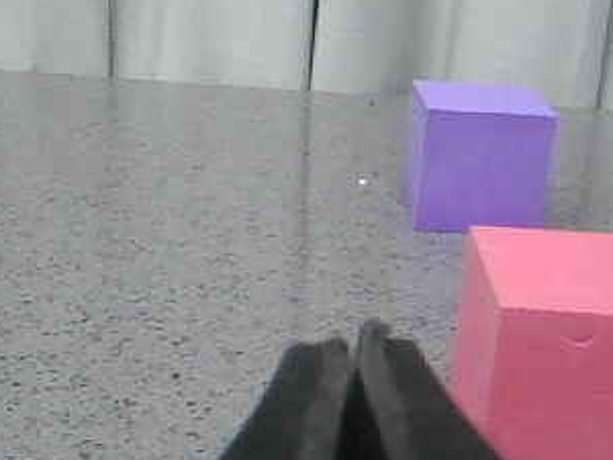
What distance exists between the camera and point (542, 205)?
46.8cm

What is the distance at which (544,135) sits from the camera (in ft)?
1.493

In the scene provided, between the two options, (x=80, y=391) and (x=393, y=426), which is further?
(x=80, y=391)

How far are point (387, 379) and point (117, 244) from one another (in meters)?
0.343

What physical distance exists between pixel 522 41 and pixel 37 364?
47.7cm

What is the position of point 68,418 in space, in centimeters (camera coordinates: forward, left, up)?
(31.0, 7.1, -5.6)

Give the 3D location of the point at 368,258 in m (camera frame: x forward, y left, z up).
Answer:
(0.440, -0.027, -0.013)

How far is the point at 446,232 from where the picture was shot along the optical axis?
473 millimetres

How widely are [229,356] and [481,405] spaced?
103mm

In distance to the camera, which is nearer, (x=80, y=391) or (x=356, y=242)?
(x=80, y=391)

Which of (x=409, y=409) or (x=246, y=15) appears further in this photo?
(x=246, y=15)

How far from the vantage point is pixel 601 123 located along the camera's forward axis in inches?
27.21

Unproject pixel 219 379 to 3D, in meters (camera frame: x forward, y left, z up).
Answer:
(0.336, 0.029, -0.049)

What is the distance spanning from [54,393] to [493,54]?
480 mm

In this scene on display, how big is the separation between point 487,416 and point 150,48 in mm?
512

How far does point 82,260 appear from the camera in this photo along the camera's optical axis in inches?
16.54

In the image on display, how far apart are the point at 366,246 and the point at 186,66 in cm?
31.9

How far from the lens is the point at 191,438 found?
0.302m

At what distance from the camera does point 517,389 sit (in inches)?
10.50

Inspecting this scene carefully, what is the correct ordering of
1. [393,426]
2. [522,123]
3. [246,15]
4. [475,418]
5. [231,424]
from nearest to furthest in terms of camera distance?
[393,426] → [475,418] → [231,424] → [522,123] → [246,15]

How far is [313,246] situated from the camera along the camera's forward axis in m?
0.448

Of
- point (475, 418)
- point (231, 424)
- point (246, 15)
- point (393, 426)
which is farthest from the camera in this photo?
point (246, 15)

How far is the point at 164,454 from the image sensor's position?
29.4cm
